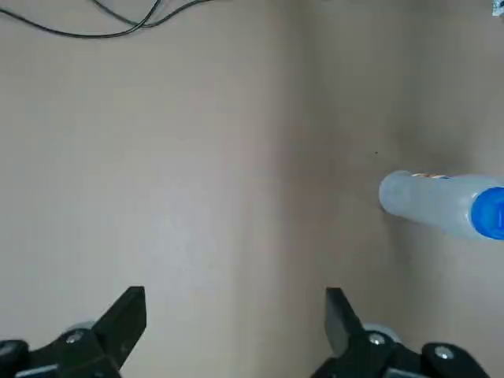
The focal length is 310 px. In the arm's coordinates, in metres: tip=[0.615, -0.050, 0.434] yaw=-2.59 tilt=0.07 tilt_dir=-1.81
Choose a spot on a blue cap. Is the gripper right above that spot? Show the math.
Blue cap: at (487, 212)
Where the gripper would land: (241, 202)
Offset right in the picture ≈ 0.285 m
Offset up in the picture ≈ 0.011 m (as if seen from straight overhead; perspective puts the point's pixel below the landing spot)
Picture right, in the arm's axes = (cos(yaw), sin(yaw)) = (cos(-2.59), sin(-2.59)) = (-0.852, -0.524)
Picture up, in the arm's axes = (-sin(yaw), cos(yaw)) = (0.524, -0.852)
Move = offset right × picture right + offset up × picture up = 0.285 × (-0.852, -0.524) + 0.011 × (0.524, -0.852) = (-0.237, -0.159) m
Target = tip + move = (0.615, -0.050) + (-0.237, -0.159) = (0.378, -0.209) m
Length of the move = √((-0.237)² + (-0.159)²) = 0.285 m
Lined up (within 0.02 m)? 0.285 ≥ 0.02, so no
